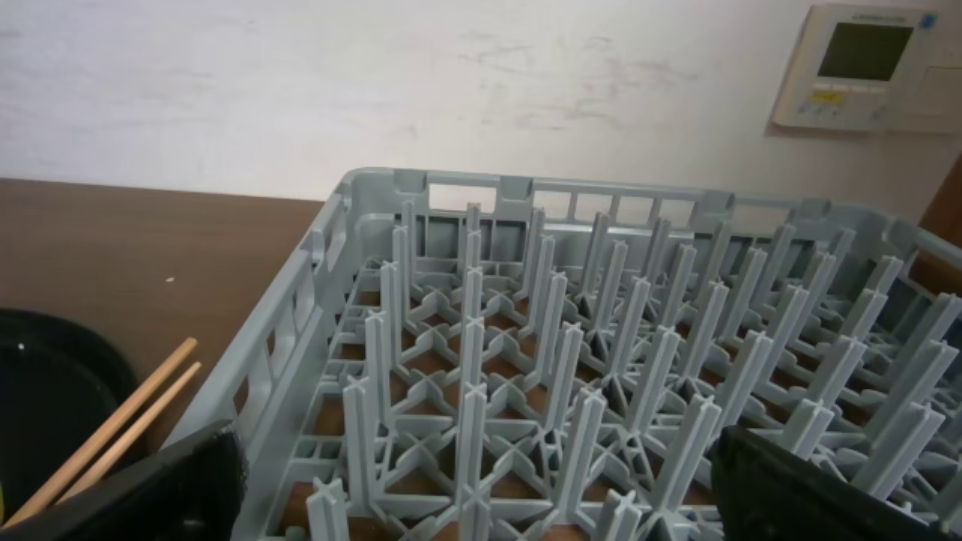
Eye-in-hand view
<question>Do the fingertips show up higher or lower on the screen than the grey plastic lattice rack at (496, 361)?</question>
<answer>lower</answer>
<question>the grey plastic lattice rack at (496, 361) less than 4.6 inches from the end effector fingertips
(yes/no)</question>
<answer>no</answer>
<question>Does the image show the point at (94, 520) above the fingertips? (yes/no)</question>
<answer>no</answer>
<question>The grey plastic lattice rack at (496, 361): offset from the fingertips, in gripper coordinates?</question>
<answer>0.5 inches to the right; 5.6 inches down; 9.1 inches forward</answer>
